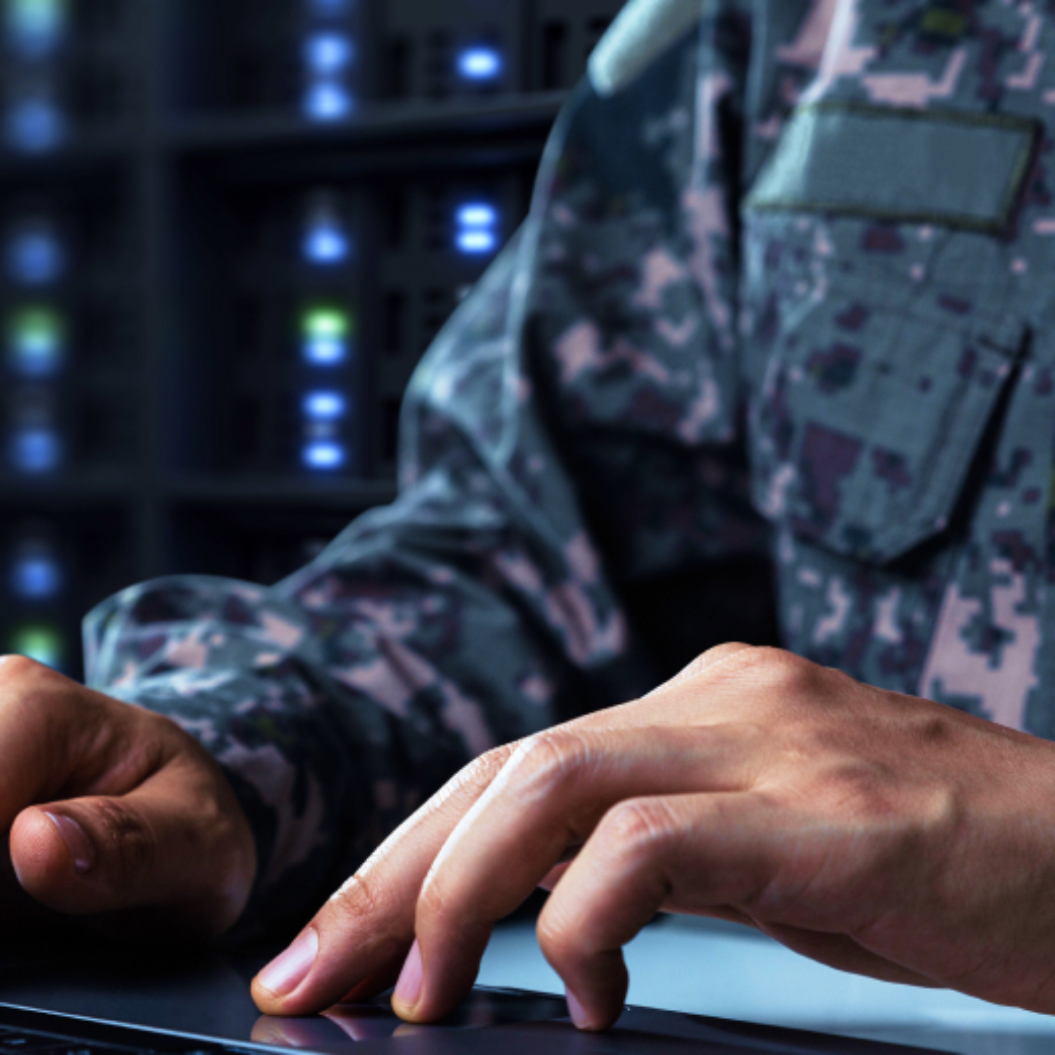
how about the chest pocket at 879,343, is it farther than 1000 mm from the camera no
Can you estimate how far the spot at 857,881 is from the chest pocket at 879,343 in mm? ~309 mm
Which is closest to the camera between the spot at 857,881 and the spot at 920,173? the spot at 857,881
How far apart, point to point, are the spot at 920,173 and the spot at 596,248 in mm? ~117 mm
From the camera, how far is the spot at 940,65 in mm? ~749 mm
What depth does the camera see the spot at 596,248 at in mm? ~823 mm
